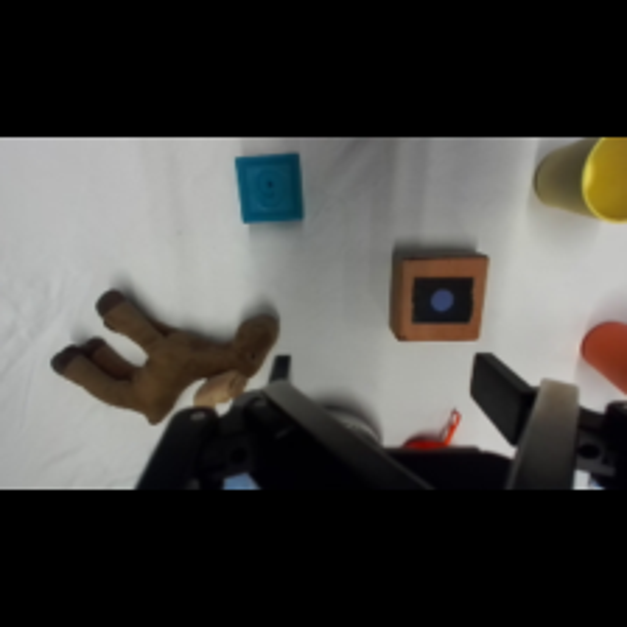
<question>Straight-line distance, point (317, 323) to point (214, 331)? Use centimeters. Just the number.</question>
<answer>12.0</answer>
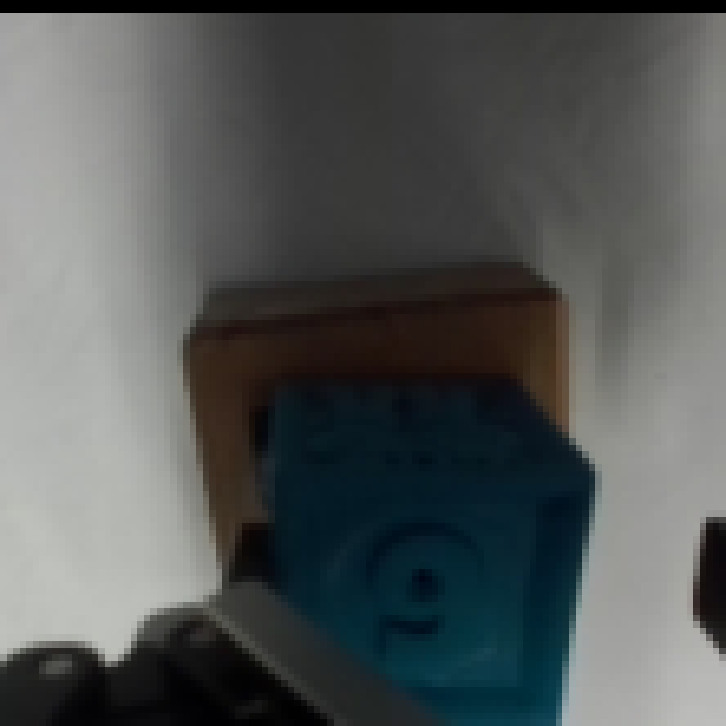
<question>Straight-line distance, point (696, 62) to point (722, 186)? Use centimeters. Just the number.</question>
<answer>3.1</answer>
